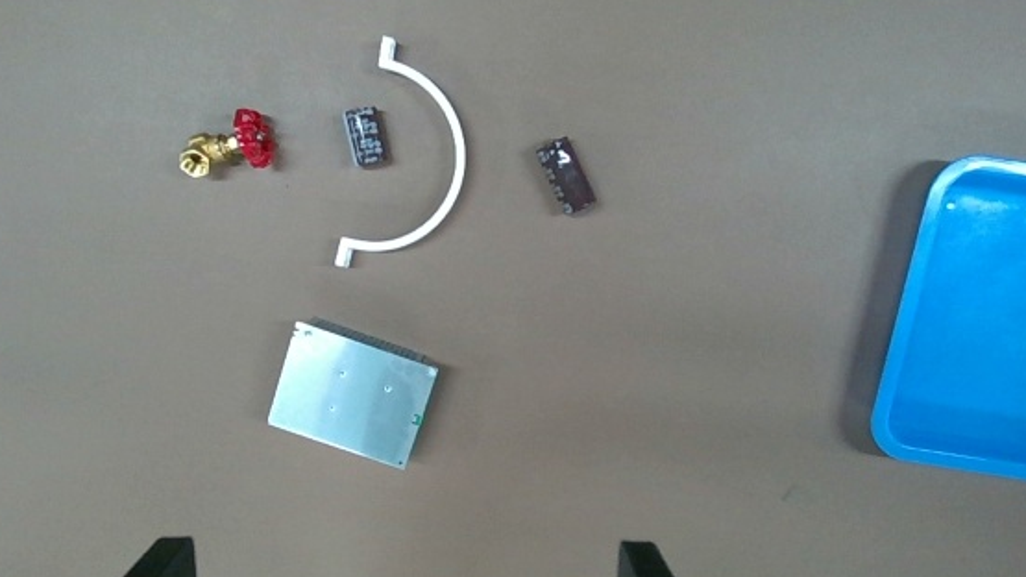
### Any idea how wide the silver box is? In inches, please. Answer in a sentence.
The silver box measures 5.1 inches across.

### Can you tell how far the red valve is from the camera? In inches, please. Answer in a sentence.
The estimated depth of the red valve from the camera is 23.4 inches.

